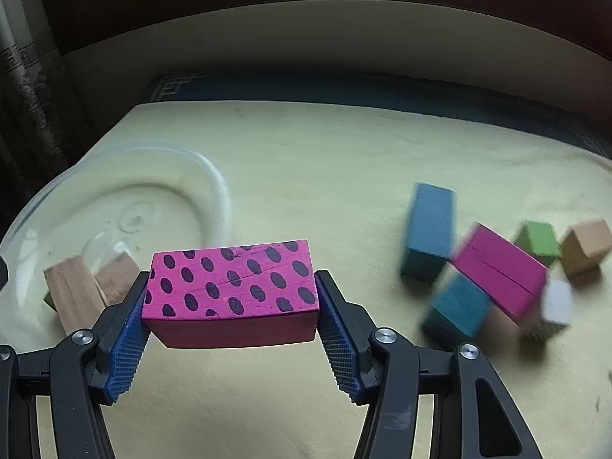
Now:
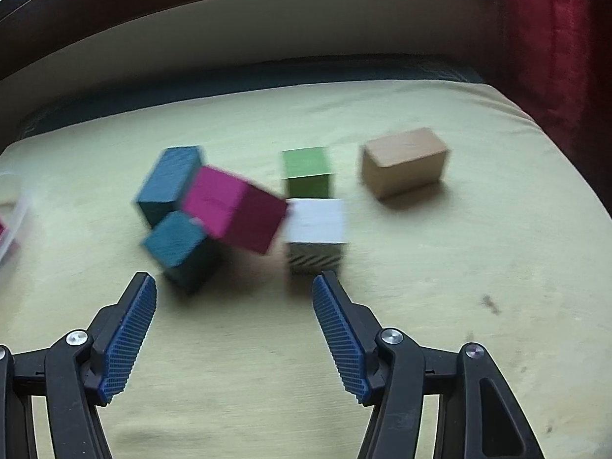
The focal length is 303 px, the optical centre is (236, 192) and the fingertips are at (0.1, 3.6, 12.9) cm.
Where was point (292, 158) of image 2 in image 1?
[533, 231]
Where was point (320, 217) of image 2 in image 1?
[559, 298]
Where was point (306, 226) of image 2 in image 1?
[552, 305]
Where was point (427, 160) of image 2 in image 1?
[603, 252]
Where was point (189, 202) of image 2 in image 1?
[468, 263]
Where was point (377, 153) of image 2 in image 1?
[581, 240]
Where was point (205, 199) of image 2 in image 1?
[487, 266]
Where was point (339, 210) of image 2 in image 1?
[568, 294]
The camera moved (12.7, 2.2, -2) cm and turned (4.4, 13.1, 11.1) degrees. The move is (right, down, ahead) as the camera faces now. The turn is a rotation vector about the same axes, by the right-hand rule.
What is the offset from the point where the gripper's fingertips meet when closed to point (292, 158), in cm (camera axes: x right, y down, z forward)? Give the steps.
In image 1: (533, 231)
Lens distortion: too large to triangulate
Estimated depth ≈ 18.0 cm
Right of the camera = (x - centre x) × depth / focal length = (292 - 236) × 18.0 / 303 = 3.3 cm
Down from the camera = (y - centre y) × depth / focal length = (158 - 192) × 18.0 / 303 = -2.0 cm
Offset = (right, down, depth) - fingertips = (3.3, -2.0, 18.0) - (0.1, 3.6, 12.9) = (3.2, -5.6, 5.1) cm
Would closing now pinch that exact spot? no
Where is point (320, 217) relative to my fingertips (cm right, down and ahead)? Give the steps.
In image 1: (559, 298)
Lens distortion: too large to triangulate
Estimated depth ≈ 14.1 cm
Right of the camera ≈ 4.1 cm
Down from the camera ≈ 1.2 cm
Offset = (right, down, depth) - fingertips = (4.1, 1.2, 14.1) - (0.1, 3.6, 12.9) = (4.0, -2.4, 1.2) cm
Would closing now pinch that exact spot? no
